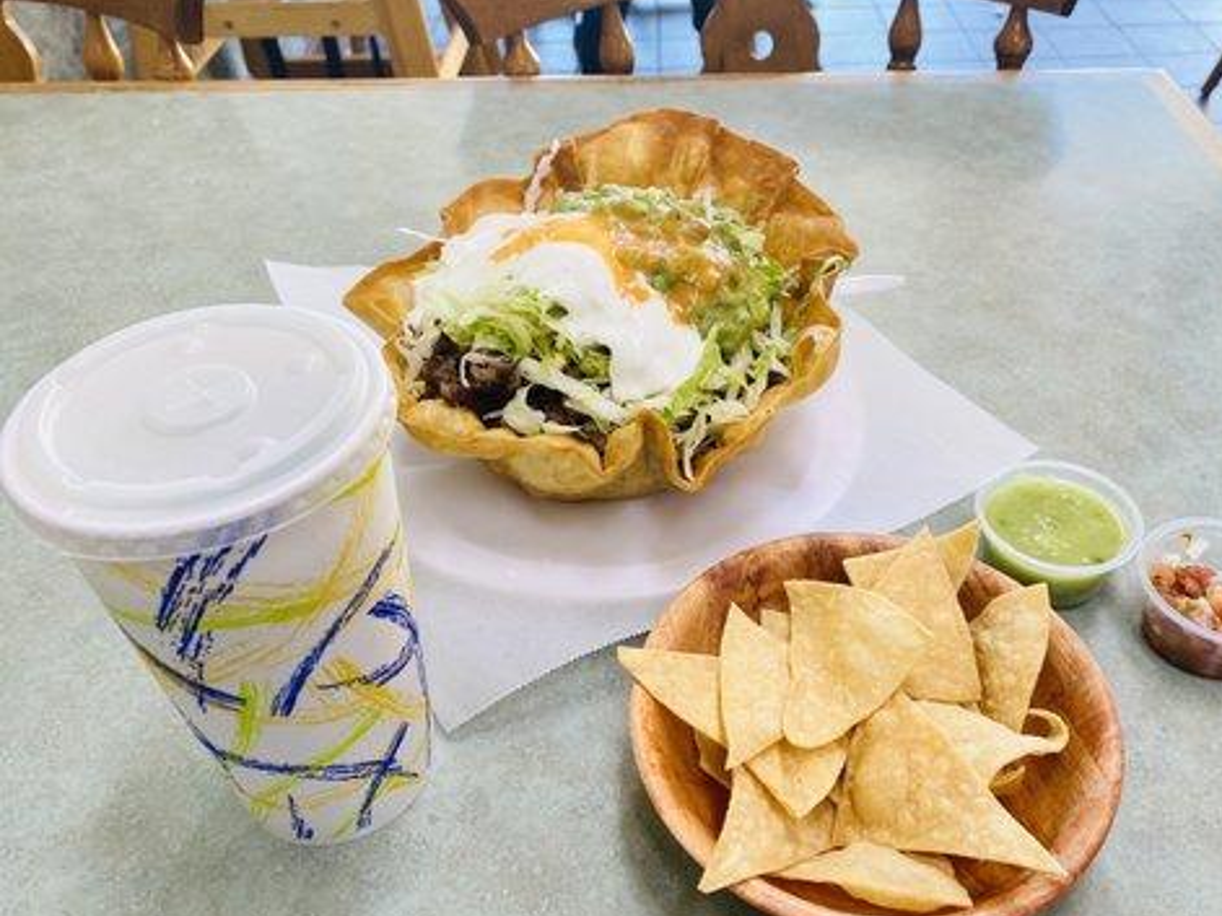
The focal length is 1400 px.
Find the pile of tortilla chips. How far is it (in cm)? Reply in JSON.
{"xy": [870, 727], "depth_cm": 41.9}
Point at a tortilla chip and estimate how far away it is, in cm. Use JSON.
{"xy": [927, 795], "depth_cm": 39.8}
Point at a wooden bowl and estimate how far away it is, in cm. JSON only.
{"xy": [1039, 795], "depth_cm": 41.4}
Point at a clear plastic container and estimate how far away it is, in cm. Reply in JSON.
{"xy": [1199, 637], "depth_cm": 46.8}
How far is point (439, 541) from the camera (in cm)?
51.7
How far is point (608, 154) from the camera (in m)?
0.653
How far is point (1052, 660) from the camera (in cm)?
43.3
